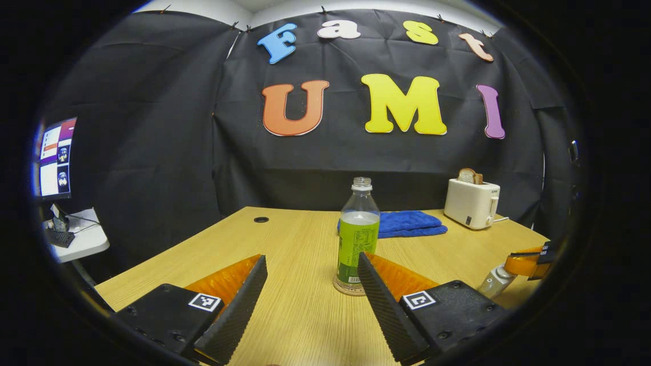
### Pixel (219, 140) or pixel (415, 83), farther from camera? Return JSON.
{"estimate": "pixel (219, 140)"}

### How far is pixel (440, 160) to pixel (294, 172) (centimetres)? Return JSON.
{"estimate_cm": 56.1}

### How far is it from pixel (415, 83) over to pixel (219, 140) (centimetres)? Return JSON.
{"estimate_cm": 89.8}

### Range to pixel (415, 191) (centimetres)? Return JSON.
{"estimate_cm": 61.9}

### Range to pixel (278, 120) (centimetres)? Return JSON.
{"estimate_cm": 69.4}

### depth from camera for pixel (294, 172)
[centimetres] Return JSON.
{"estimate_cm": 68.6}

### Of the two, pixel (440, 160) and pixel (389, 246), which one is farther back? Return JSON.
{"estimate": "pixel (440, 160)"}

